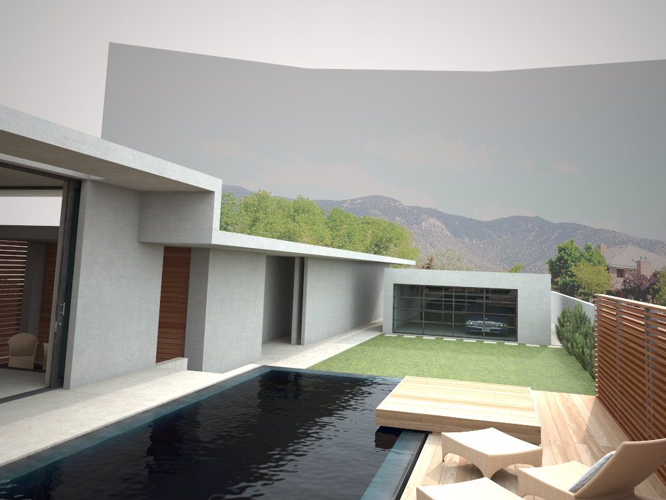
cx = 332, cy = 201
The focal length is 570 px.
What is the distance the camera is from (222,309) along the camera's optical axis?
1370 cm

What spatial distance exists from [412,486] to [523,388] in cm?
431

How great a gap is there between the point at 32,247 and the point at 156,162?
7969mm

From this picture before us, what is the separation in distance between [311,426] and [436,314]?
1771 cm

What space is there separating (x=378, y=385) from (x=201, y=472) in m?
4.98

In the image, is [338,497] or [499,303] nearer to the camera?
[338,497]

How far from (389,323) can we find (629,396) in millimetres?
17601

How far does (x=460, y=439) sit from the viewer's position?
19.9 ft

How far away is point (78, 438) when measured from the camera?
6495mm

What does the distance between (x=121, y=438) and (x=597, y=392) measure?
7578mm

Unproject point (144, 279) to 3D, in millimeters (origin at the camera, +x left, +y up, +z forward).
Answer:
(3504, -1443, 10658)

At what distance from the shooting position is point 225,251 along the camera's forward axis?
13.8 m

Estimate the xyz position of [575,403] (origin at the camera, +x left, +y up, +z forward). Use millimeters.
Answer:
(-3888, -3243, 9225)

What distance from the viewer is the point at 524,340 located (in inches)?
910

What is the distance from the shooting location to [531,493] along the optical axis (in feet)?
16.4

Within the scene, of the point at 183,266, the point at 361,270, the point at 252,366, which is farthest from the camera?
the point at 361,270

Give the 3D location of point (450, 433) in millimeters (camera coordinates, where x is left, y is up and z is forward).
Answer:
(-1269, -2508, 6214)

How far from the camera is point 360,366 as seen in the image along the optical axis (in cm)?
1573

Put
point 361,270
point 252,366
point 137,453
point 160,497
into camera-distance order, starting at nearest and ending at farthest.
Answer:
point 160,497 < point 137,453 < point 252,366 < point 361,270

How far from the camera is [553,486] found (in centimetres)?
479

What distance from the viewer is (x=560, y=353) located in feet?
66.4

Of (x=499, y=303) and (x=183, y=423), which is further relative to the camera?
(x=499, y=303)

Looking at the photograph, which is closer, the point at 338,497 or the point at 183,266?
the point at 338,497
